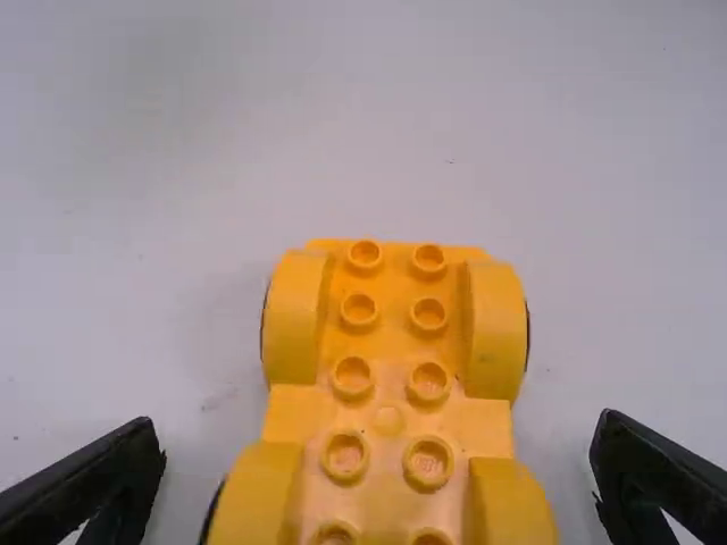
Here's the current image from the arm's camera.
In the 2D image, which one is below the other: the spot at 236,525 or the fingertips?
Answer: In the 2D image, the spot at 236,525 is below the fingertips.
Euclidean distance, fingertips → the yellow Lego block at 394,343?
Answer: The gap is 2.1 centimeters.
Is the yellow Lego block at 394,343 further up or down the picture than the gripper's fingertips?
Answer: In the picture, the yellow Lego block at 394,343 appears further up.
